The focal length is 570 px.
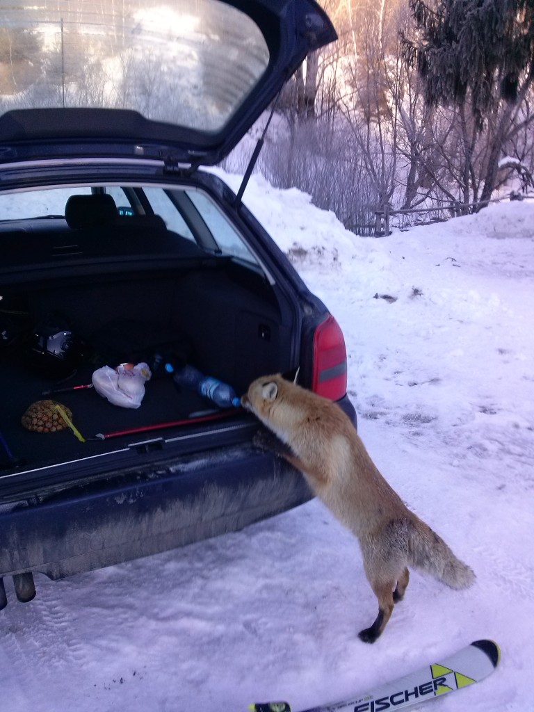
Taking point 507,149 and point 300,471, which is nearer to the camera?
point 300,471

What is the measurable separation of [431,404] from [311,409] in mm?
2335

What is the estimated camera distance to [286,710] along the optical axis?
2020mm

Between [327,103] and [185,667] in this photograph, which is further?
[327,103]

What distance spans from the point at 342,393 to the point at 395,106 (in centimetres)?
1785

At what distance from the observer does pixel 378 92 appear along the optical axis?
18.5m

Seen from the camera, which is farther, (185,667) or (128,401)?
(128,401)

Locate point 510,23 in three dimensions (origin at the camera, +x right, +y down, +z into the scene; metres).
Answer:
(6.64, -9.10, 15.67)

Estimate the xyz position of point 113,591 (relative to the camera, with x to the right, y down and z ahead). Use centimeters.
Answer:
(-71, 109, 264)

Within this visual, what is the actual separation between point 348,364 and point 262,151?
10.5 m

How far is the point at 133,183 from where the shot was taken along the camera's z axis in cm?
269

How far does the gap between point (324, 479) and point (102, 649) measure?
1134 mm

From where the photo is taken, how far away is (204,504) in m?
2.27

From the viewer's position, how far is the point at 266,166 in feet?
47.0

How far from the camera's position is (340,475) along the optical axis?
95.0 inches

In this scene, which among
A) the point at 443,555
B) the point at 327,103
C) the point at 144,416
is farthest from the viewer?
the point at 327,103

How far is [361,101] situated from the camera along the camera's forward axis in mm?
18609

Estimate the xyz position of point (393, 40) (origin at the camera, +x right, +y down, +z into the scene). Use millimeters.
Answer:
(4142, -10350, 18812)

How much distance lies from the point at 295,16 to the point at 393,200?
57.8 feet

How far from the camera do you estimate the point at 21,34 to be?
230 cm

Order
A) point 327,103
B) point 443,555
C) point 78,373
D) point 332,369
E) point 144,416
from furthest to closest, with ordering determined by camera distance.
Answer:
point 327,103
point 78,373
point 144,416
point 332,369
point 443,555

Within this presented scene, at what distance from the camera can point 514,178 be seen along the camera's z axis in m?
19.8

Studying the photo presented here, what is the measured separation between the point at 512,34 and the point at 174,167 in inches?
668
